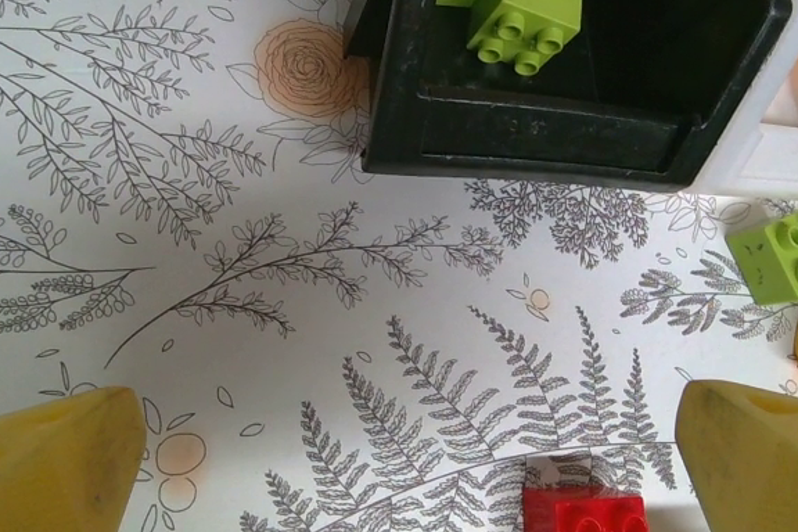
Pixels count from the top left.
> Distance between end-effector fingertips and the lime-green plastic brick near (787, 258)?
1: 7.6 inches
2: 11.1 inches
1
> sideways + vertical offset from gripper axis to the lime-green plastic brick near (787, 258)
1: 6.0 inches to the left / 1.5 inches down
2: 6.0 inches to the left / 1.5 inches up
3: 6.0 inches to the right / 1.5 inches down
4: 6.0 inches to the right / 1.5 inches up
3
